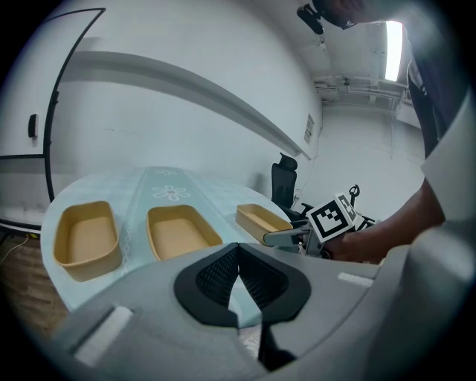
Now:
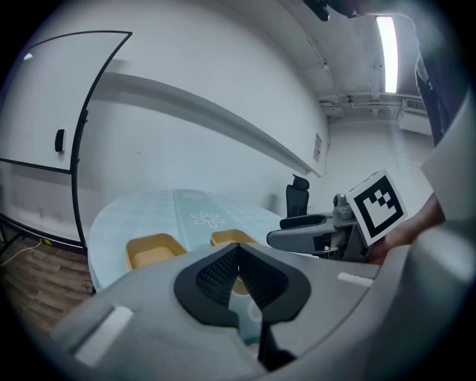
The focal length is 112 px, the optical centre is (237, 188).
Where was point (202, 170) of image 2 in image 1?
[179, 145]
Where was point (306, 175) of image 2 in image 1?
[295, 156]
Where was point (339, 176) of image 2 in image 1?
[330, 160]
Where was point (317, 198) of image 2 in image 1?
[306, 181]
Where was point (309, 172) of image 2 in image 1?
[299, 153]
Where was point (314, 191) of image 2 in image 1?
[303, 174]
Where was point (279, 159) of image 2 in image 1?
[266, 137]
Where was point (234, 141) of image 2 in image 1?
[215, 114]
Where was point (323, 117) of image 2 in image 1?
[317, 98]
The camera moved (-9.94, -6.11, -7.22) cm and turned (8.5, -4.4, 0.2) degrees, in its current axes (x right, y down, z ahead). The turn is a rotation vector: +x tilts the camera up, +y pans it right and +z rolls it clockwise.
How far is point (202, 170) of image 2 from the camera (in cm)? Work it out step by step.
In image 1: (179, 145)
Lens distortion: too large to triangulate
Estimated depth ≈ 99.7 cm
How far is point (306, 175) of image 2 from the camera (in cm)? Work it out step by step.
In image 1: (295, 156)
Lens distortion: too large to triangulate
Estimated depth ≈ 223.4 cm
